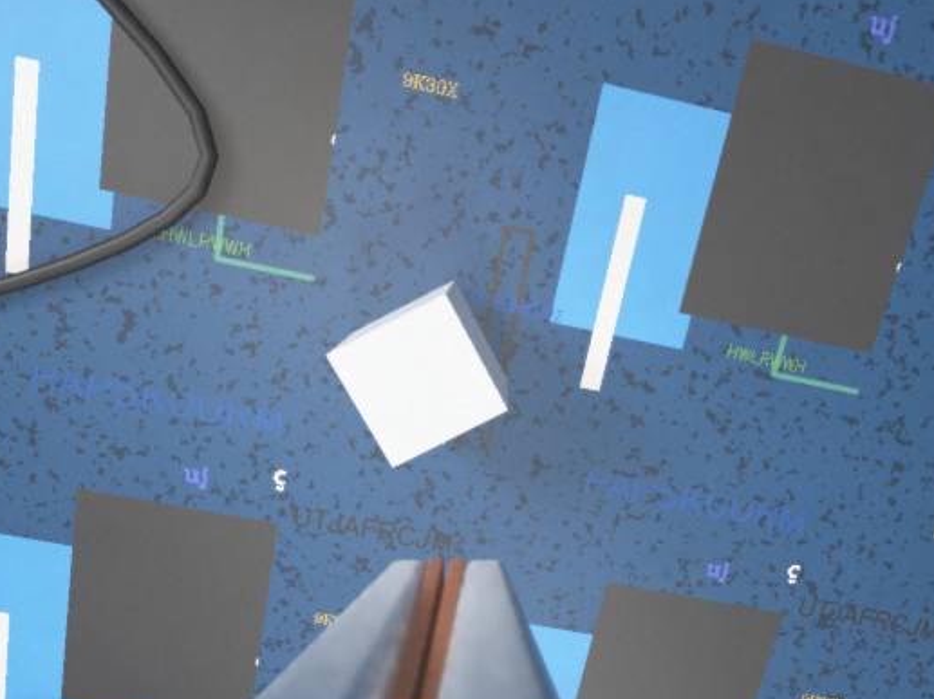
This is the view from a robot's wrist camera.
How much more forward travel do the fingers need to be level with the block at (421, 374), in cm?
8.0
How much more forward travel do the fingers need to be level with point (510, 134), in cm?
11.3
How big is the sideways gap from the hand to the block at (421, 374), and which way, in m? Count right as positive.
-0.015
